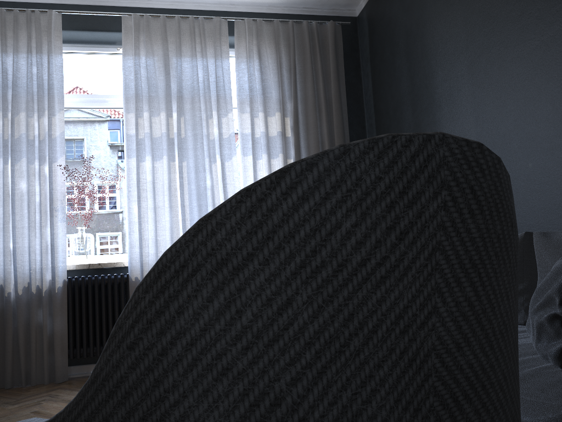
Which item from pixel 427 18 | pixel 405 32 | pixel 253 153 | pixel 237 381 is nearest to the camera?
pixel 237 381

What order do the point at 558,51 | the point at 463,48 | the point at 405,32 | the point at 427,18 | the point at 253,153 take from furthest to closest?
the point at 253,153, the point at 405,32, the point at 427,18, the point at 463,48, the point at 558,51

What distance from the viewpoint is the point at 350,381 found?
1.20 ft

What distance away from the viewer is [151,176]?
3.76 metres

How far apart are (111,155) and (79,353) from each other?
1.61 meters

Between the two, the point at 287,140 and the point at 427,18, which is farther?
the point at 287,140

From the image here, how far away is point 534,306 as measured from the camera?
148 cm

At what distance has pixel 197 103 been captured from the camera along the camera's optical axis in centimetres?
384

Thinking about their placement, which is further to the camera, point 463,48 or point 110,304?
point 110,304

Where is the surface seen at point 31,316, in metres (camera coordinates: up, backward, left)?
(-0.69, -3.44, 1.77)

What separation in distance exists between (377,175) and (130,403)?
0.84 feet

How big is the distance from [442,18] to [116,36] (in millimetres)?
2609

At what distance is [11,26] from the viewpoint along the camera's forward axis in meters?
3.68

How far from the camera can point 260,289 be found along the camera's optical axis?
356 millimetres

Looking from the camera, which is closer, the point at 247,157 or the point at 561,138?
the point at 561,138

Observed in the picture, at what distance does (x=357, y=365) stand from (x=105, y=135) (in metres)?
4.12

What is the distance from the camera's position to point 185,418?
14.3 inches

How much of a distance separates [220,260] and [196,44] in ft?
12.9

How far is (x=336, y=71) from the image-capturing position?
4.13 m

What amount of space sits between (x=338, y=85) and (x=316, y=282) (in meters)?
3.97

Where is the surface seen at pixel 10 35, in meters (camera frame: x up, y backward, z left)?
(1.38, -3.67, 2.04)

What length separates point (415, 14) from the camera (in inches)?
134

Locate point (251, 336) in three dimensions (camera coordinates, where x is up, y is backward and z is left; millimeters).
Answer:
(-87, -358, 22)
